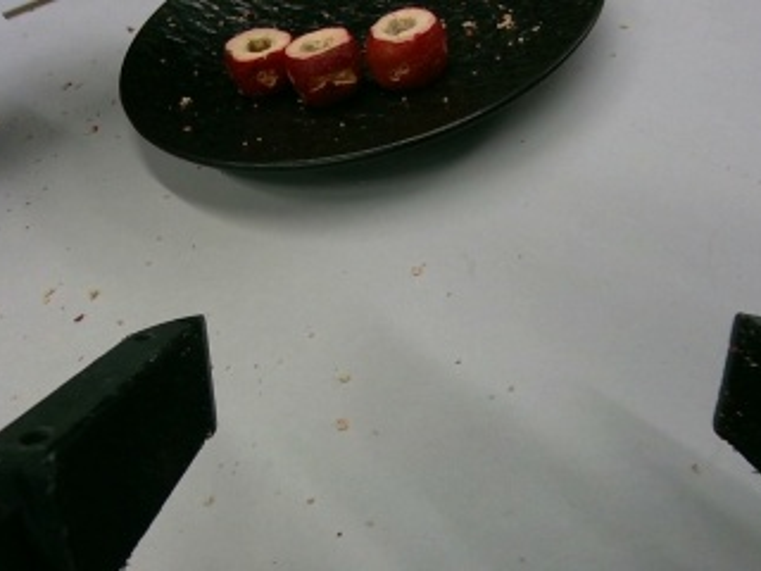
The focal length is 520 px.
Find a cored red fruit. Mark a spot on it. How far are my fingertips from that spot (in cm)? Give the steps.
Where the fingertips would meet: pixel (456, 315), depth ≈ 11.2 cm
Cored red fruit: pixel (407, 39), depth ≈ 18.3 cm
Forward = object depth − fingertip depth = 18.3 − 11.2 = 7.1 cm
Right of the fingertips ≈ -1.2 cm
Down from the fingertips ≈ -9.4 cm
Straight-line distance = √(forward² + right² + down²) = √(7.1² + (-1.2)² + (-9.4)²) = 11.8 cm
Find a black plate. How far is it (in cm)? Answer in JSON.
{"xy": [512, 36], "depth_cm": 20.0}
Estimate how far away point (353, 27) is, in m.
0.237
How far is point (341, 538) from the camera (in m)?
0.118
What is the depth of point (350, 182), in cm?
18.9
